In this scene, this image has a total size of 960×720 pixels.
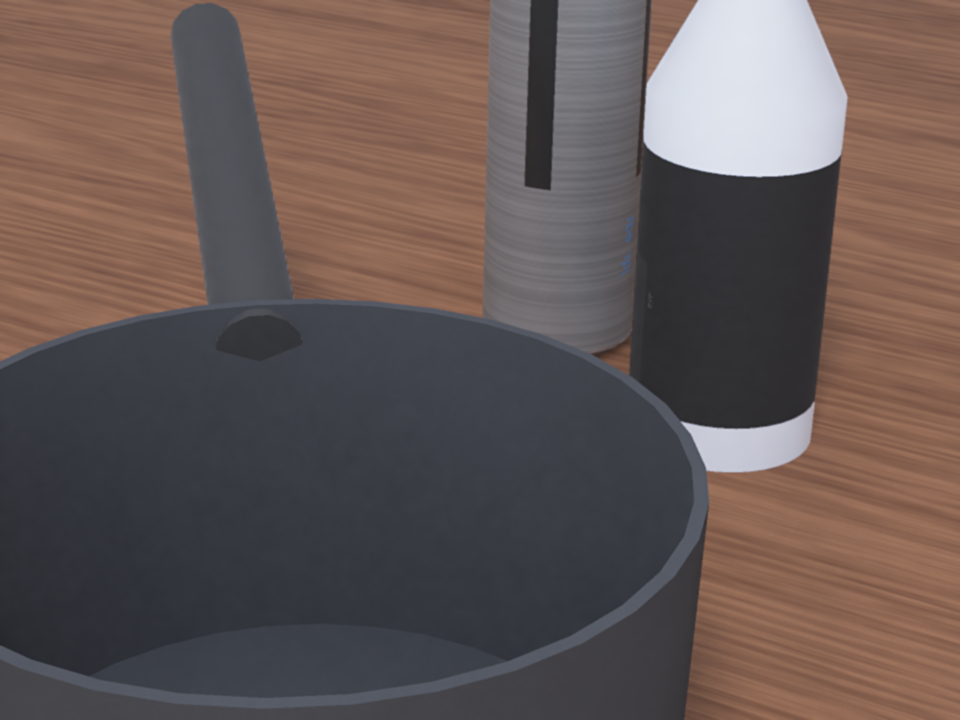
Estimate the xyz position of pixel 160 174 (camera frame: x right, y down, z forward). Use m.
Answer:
(-0.137, -0.079, 0.827)

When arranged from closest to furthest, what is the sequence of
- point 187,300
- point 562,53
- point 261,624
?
1. point 261,624
2. point 562,53
3. point 187,300

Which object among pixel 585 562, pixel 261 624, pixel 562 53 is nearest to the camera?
pixel 585 562

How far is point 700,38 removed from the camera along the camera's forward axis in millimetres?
558

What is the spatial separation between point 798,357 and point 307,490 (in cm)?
17.4

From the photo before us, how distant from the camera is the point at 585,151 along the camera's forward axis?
0.631m

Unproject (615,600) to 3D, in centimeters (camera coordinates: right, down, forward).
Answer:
(3.2, 5.7, 45.6)

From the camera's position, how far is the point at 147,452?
1.559 ft

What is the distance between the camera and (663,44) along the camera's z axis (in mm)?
1022

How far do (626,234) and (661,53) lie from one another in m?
0.375

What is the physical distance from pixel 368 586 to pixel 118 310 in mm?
232

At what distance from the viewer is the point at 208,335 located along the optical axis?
18.53 inches

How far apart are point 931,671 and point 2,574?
0.776ft

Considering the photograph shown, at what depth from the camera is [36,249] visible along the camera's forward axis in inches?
29.45

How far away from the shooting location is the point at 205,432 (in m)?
0.481

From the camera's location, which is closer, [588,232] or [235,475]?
[235,475]

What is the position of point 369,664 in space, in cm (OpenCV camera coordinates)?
(-2.8, 7.8, 49.3)

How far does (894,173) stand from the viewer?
2.782 ft

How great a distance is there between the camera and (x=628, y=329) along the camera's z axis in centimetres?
67.6

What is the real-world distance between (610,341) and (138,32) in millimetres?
452

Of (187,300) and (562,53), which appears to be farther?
(187,300)

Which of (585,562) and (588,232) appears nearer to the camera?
(585,562)

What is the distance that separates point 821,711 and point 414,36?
24.06 inches
